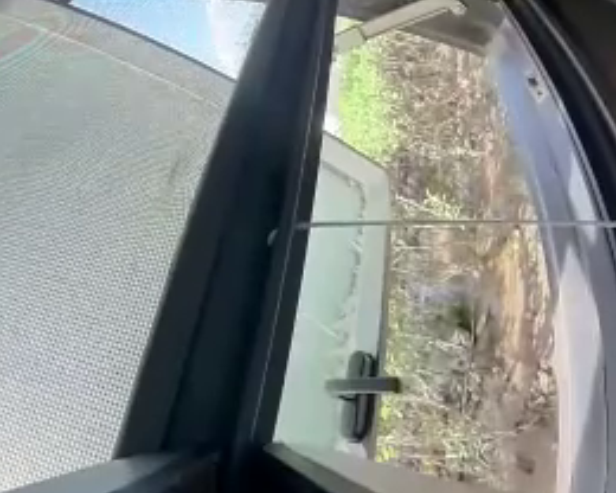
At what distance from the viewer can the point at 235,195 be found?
0.417 feet

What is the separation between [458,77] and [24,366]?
2.986 m

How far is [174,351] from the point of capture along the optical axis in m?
0.103

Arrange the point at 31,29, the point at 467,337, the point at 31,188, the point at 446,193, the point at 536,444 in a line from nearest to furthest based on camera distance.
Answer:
the point at 31,188 < the point at 31,29 < the point at 536,444 < the point at 467,337 < the point at 446,193

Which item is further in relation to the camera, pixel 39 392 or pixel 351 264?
pixel 351 264

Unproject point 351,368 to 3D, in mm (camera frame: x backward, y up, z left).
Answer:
(-491, -170, -65)

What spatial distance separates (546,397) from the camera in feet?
3.978

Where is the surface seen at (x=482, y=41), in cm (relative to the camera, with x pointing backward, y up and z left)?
(-45.9, 28.2, -24.9)

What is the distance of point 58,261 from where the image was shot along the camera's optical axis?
0.330 metres

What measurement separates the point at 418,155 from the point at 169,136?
188.6 cm

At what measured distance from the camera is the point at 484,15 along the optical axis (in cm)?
41.2

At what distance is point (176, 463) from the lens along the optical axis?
0.256ft

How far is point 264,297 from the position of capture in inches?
4.60

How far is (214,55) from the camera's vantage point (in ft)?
1.679

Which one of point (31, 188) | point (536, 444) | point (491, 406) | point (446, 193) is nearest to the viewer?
point (31, 188)

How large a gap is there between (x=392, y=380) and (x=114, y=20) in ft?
2.049

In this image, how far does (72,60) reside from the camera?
1.398ft

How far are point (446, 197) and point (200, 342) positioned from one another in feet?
6.991

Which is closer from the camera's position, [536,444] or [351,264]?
[351,264]

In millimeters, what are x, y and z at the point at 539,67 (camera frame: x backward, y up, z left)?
(-301, 165, -218)

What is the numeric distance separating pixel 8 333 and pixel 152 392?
310 millimetres

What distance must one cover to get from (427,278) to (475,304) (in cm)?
29.4

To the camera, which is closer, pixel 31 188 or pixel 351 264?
pixel 31 188
